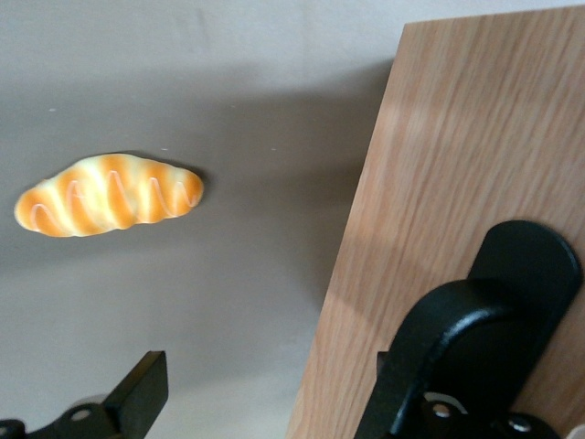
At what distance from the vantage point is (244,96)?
0.308 meters

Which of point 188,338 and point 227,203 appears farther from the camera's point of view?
point 188,338

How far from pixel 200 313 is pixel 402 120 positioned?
1.004 ft

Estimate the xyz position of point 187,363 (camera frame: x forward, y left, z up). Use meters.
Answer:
(0.409, 0.124, -0.161)

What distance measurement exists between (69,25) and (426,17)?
303 millimetres

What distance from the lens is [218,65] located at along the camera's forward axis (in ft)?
0.958

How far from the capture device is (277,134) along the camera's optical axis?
0.332m

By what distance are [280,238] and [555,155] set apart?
0.967 ft

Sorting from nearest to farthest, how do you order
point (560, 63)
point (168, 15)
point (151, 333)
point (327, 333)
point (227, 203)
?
point (560, 63), point (327, 333), point (168, 15), point (227, 203), point (151, 333)

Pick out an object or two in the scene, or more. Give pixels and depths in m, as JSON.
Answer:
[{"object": "toy bread", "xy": [108, 195], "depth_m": 0.265}]

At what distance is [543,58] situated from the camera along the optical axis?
10.7 centimetres

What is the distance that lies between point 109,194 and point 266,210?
14.7cm

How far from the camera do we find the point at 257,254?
379 millimetres

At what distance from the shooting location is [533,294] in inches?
3.96

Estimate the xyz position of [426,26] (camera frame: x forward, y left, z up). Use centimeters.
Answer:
(15.6, -5.8, 8.8)

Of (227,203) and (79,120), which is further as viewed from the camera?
(227,203)

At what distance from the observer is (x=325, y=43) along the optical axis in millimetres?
314

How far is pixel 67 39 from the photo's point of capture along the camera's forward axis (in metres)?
0.254
